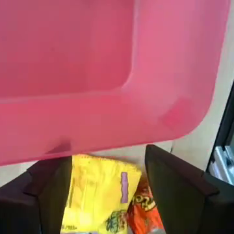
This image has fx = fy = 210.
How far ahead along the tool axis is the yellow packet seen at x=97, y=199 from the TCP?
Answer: 38 millimeters
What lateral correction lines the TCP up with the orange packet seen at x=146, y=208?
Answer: Right 37 millimeters
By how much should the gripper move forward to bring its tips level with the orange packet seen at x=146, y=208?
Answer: 48 millimeters
